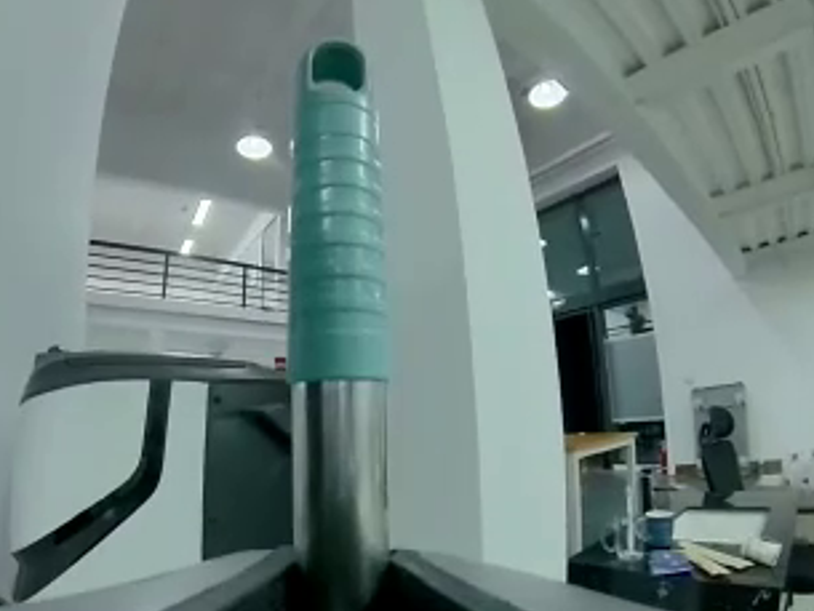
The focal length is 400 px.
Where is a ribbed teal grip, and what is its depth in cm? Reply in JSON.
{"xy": [337, 206], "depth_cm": 9.7}
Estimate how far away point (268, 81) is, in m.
4.63
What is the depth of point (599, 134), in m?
5.21
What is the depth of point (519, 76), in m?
4.77
